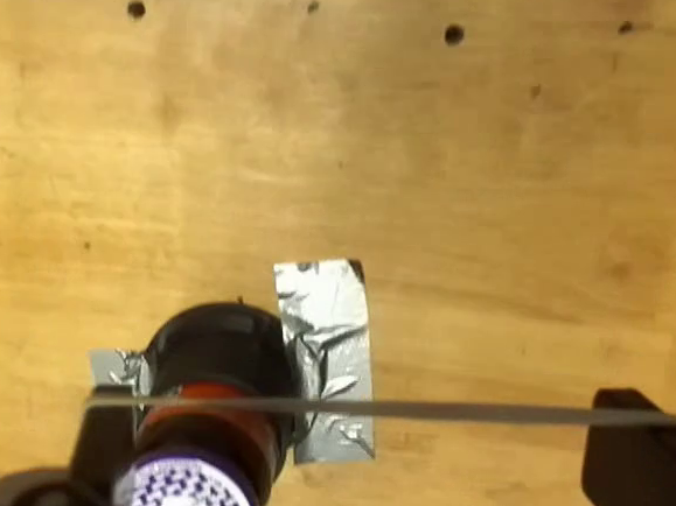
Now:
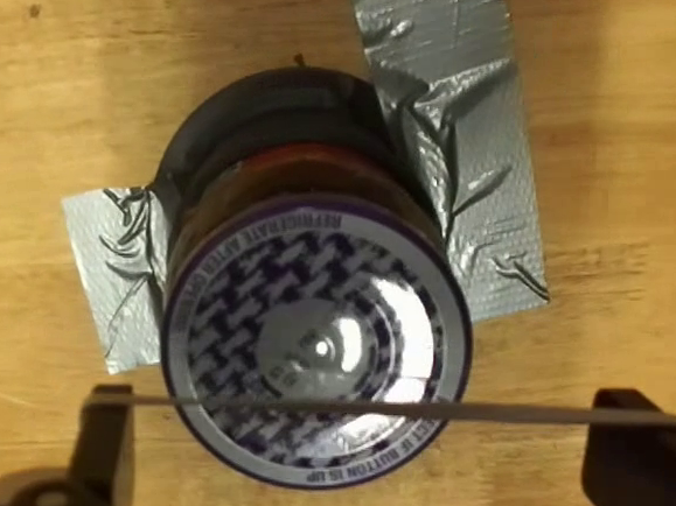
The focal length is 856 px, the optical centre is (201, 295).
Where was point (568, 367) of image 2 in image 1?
[381, 497]
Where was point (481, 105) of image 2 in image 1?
[343, 344]
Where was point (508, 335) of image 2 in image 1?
[348, 473]
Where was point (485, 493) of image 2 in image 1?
out of view
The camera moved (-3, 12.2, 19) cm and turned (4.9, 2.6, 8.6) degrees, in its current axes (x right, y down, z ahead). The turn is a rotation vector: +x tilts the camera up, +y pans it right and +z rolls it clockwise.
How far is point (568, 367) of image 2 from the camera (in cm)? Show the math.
In image 1: (381, 497)
Lens distortion: small
Corrected for the turn = (381, 497) rotated by (-4.9, -2.6, -8.6) degrees = (379, 546)
Parallax in x = 379 - 568 = -189 px
Pixels from centre = 379 - 201 = 178 px
Depth = (focal length × move right - pixels from centre × move ahead) / parallax = (856 × (-3) - 178 × 19) / (-189) = (-2568 - 3382) / (-189) = -5950 / (-189) = 31.5 cm
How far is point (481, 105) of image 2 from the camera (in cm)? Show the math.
In image 1: (343, 344)
Lens distortion: small
Corrected for the turn = (343, 344) rotated by (-4.9, -2.6, -8.6) degrees = (316, 398)
Parallax in y = 398 - 105 = 293 px
Pixels from centre = 398 - 295 = 103 px
Depth = (focal length × move down - pixels from centre × move ahead) / parallax = (856 × 12.2 - 103 × 19) / 293 = (10443.2 - 1957) / 293 = 8486.2 / 293 = 29.0 cm
